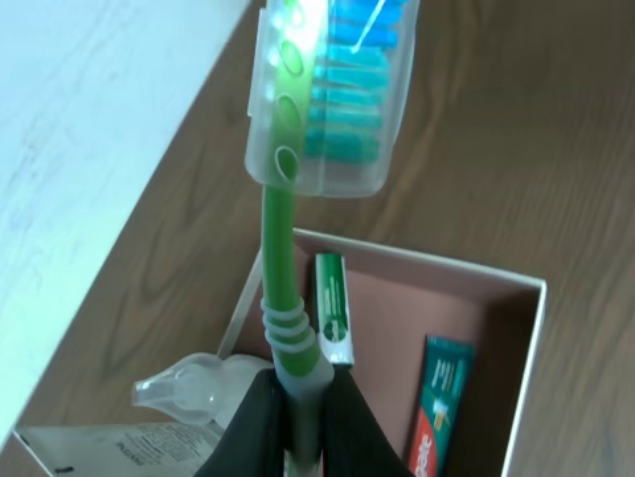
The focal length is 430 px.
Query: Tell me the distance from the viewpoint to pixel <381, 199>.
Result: 15.9 inches
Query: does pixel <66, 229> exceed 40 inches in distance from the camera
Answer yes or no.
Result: No
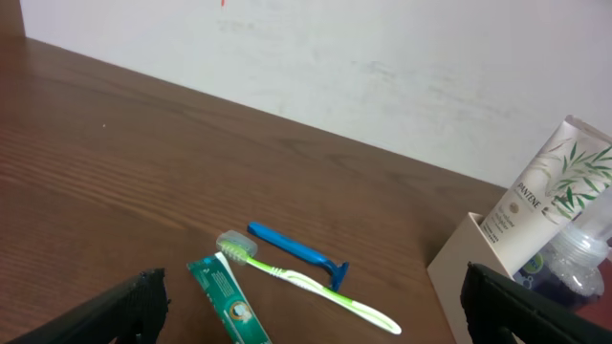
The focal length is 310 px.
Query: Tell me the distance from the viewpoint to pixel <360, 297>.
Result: 12.1 inches
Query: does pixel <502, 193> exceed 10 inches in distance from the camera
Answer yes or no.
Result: Yes
